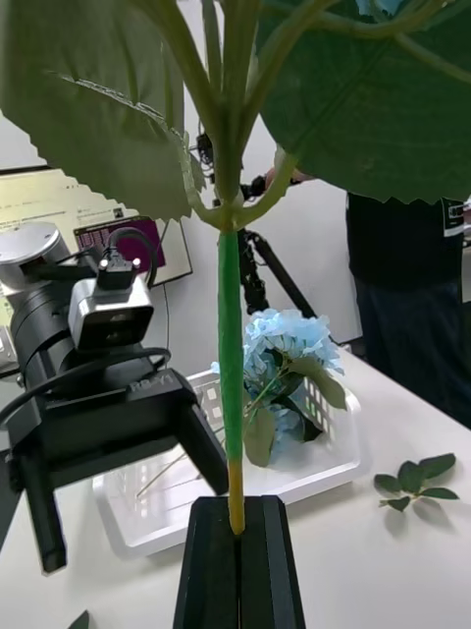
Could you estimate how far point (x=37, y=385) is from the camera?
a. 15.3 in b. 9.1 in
b.
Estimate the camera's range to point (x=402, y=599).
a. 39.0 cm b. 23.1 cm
a.
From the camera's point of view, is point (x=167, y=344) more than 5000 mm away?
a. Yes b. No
b.
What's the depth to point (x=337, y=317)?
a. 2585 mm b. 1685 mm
a.
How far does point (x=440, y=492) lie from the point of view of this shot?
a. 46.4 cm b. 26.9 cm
a.
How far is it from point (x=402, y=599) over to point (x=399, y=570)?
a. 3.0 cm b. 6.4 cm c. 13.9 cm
a.
